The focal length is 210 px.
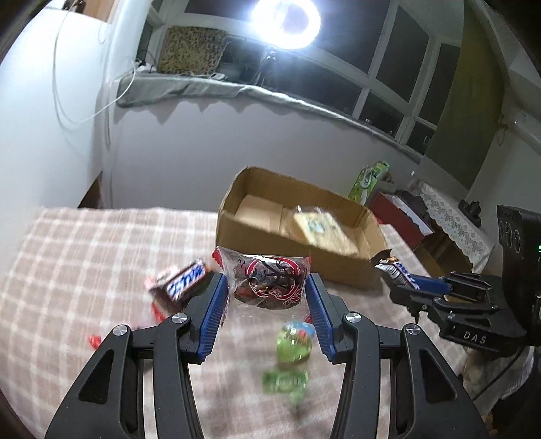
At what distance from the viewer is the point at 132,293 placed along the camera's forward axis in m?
0.192

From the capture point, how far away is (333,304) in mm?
89

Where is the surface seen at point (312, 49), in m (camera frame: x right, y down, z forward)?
(0.322, -1.230, 1.051)

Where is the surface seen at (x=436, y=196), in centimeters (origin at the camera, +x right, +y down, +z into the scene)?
(103.6, -17.2, 95.6)

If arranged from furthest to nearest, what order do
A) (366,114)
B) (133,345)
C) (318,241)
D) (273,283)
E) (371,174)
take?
(366,114), (371,174), (318,241), (273,283), (133,345)

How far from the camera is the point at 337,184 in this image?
0.933 metres

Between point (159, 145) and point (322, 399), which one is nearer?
point (322, 399)

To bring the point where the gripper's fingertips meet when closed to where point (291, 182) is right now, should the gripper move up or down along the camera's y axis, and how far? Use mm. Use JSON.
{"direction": "up", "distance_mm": 114}

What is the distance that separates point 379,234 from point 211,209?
0.652 metres

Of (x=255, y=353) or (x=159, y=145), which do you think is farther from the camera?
(x=159, y=145)

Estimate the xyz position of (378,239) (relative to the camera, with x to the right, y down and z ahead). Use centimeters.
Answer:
(19.3, 2.6, 32.2)

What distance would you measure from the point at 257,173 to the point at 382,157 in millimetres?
830

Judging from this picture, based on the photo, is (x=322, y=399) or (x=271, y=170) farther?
(x=271, y=170)

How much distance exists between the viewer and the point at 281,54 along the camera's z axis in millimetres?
1053

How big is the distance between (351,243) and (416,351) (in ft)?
0.896

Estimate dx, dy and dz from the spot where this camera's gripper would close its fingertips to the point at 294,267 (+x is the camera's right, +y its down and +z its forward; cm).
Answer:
(1.6, -1.0, -1.1)

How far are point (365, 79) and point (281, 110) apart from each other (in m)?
1.279

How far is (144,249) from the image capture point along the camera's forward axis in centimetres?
24.3

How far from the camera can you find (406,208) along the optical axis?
2.886 feet

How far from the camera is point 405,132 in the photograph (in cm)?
168.2

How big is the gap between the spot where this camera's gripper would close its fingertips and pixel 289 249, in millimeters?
131

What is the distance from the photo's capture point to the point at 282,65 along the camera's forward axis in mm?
1112

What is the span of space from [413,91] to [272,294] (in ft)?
7.952

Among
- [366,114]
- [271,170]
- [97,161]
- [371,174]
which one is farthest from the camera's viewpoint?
[366,114]

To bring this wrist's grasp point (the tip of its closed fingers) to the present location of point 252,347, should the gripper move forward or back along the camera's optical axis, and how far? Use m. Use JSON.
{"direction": "forward", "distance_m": 0.060}

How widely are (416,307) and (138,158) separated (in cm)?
79.0

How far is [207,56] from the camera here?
2.940ft
